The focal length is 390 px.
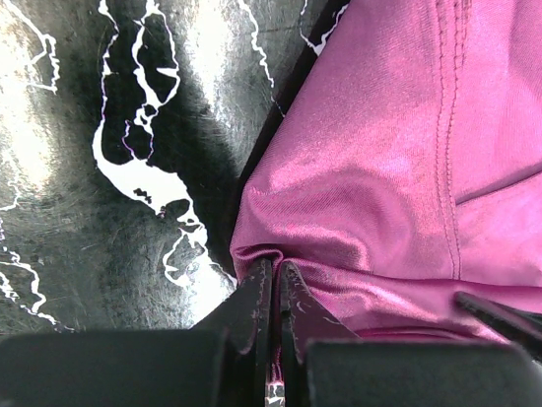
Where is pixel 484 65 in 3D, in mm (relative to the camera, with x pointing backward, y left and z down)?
(-139, -78, -51)

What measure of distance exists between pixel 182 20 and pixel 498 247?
190 millimetres

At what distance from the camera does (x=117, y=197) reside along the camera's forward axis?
11.9cm

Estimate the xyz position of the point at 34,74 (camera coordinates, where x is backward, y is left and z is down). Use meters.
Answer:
(-0.095, 0.057, -0.031)

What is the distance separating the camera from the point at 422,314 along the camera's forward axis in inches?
6.87

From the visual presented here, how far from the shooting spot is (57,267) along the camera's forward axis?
0.125 metres

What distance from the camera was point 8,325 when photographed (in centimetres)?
13.0

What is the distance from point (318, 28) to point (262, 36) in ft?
0.057

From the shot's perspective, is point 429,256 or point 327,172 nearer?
point 327,172

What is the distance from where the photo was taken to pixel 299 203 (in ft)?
0.444

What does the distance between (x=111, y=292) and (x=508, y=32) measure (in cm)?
17.0

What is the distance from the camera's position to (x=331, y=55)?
4.54 inches

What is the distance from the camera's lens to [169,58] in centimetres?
10.4

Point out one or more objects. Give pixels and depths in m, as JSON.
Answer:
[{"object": "napkin", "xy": [411, 156], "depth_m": 0.145}]

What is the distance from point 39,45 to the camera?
93mm

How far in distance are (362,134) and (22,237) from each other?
0.111m

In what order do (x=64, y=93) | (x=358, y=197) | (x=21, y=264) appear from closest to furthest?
(x=64, y=93) → (x=21, y=264) → (x=358, y=197)

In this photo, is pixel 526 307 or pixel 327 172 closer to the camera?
pixel 327 172
